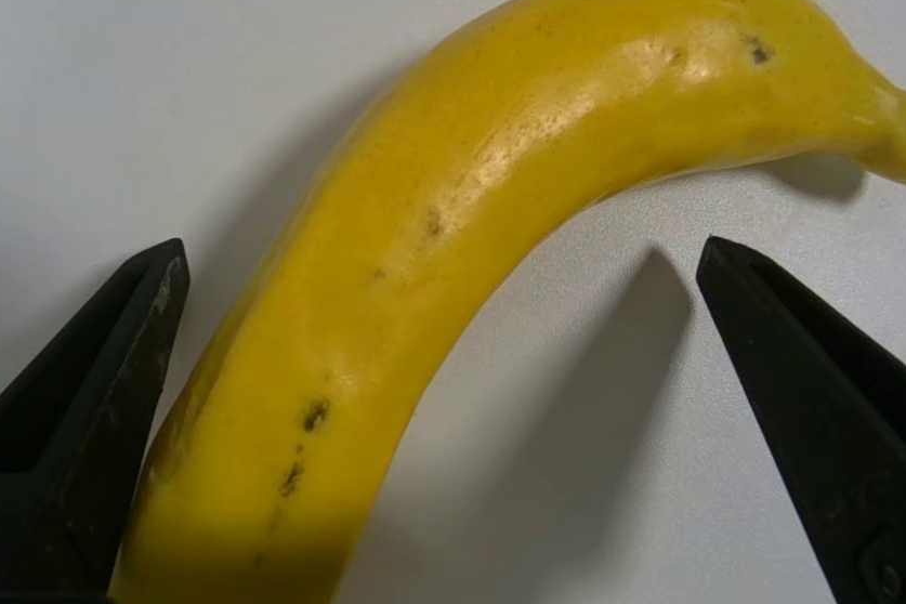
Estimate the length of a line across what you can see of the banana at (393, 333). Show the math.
Real size ≈ 13.4 cm
Edge pixels: (127, 528), (828, 16)
Size in the image = √((828 - 127)² + (528 - 16)²) = 868 px
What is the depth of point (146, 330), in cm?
10.0
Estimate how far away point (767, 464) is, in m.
0.14
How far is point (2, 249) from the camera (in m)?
0.14
